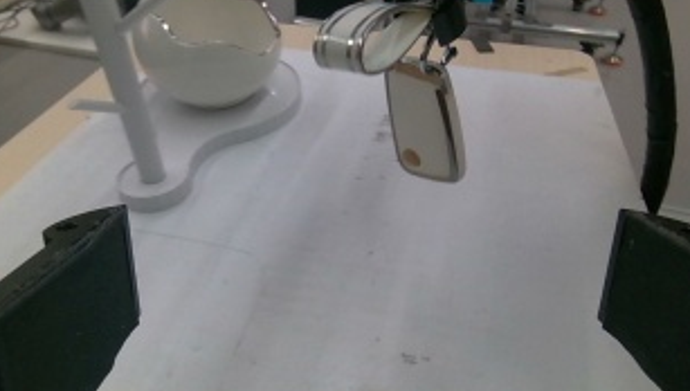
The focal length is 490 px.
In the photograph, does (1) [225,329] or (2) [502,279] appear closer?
(1) [225,329]

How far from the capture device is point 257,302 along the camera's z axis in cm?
31.0

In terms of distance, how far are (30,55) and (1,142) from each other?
68.1 cm

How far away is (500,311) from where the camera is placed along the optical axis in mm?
310

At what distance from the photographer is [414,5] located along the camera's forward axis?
0.194 m

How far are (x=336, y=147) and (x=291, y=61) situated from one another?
0.174m

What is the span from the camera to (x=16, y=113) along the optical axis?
165.0 cm

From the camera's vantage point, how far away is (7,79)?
1.821m

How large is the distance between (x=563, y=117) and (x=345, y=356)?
13.25 inches

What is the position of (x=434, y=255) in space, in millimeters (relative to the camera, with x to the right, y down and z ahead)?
(62, 42, 344)

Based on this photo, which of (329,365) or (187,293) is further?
(187,293)

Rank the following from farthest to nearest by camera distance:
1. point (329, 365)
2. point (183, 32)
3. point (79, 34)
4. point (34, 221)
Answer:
point (79, 34) → point (183, 32) → point (34, 221) → point (329, 365)

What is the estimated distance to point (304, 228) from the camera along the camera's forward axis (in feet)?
1.184

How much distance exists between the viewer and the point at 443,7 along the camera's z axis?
198 mm

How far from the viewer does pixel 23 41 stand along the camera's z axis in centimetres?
204.2

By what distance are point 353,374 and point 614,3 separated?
2802 mm

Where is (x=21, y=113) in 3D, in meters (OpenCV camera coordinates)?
(-1.140, -0.289, 1.650)
